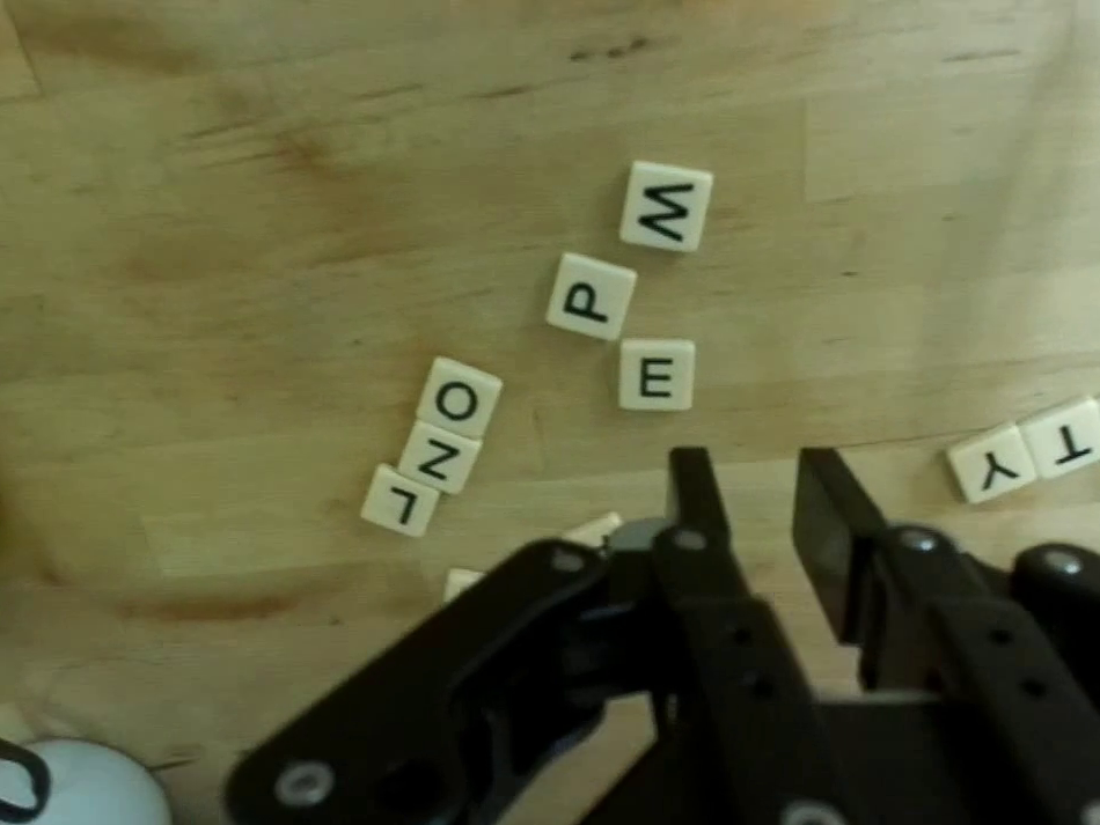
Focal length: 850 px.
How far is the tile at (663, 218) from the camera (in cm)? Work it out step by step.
Physical span ≈ 1.9 cm
Edge pixels: (659, 248), (673, 166)
Apparent span = sqrt((673 - 659)^2 + (248 - 166)^2) = 83 px
Distance from the camera = focal length * physical span / apparent span = 850 * 1.9 / 83 = 19.5 cm
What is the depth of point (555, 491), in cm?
24.0
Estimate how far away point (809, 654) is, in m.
0.26
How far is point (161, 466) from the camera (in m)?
0.24
